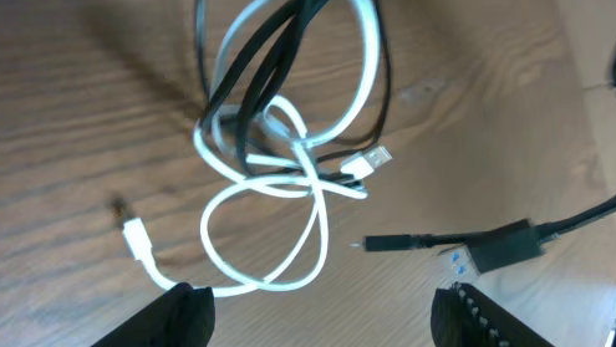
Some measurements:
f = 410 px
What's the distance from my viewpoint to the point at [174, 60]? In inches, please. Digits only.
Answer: 9.6
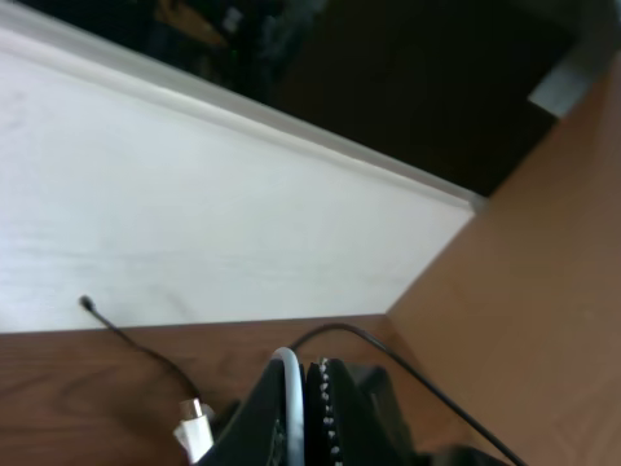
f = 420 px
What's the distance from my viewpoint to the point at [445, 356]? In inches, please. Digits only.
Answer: 39.1
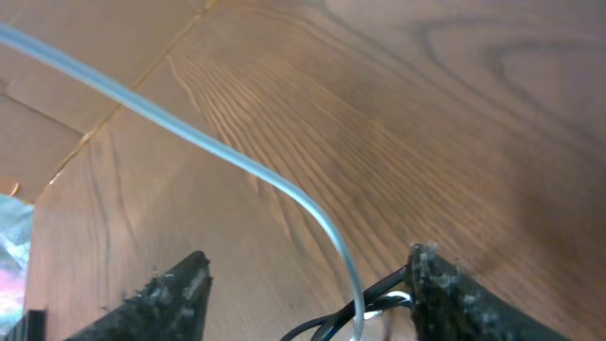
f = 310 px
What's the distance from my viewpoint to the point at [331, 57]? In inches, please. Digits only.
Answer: 15.2
